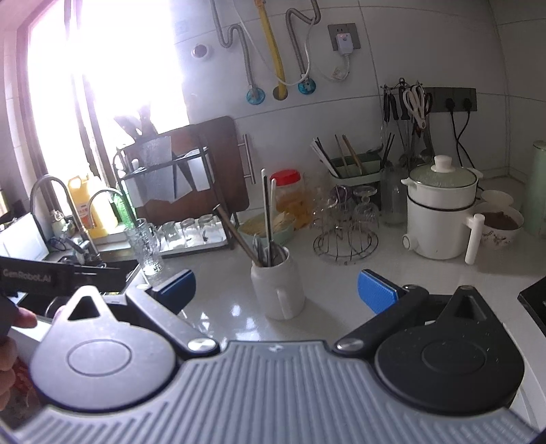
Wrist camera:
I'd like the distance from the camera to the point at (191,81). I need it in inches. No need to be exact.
Looks like 27 inches.
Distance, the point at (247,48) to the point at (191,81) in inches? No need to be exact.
I'd say 8 inches.
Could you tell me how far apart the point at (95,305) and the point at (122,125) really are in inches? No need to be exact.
About 28 inches, straight-line.
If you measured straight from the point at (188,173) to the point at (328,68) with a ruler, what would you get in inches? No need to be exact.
Best guess: 20 inches.
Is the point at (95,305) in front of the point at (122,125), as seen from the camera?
yes
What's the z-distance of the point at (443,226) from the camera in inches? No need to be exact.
Around 17 inches.
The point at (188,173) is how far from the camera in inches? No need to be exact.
Depth: 26 inches.
